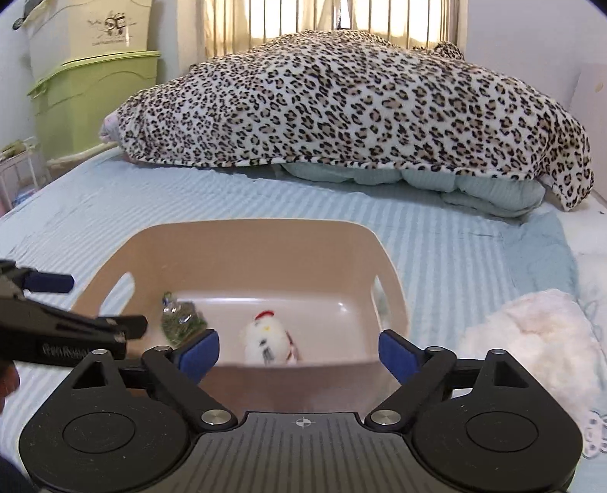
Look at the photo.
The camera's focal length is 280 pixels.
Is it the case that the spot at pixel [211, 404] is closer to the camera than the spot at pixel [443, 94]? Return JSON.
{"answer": true}
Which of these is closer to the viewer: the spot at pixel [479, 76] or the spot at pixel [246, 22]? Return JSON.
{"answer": "spot at pixel [479, 76]"}
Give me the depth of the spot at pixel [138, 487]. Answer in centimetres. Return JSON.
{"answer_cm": 3.0}
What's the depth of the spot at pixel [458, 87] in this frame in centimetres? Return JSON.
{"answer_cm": 49.0}
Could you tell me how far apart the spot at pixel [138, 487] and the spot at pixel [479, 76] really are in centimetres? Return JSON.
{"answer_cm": 74.5}
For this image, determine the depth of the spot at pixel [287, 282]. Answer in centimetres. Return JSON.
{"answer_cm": 38.5}
